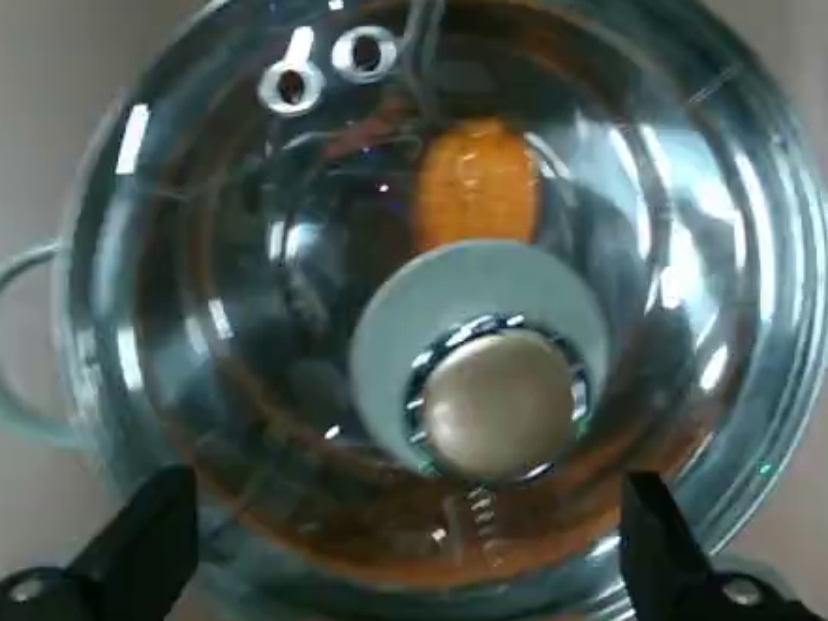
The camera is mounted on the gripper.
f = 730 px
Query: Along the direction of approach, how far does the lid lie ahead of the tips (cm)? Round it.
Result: 14 cm forward.
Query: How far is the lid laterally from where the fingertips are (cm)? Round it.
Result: It's 6 cm right.
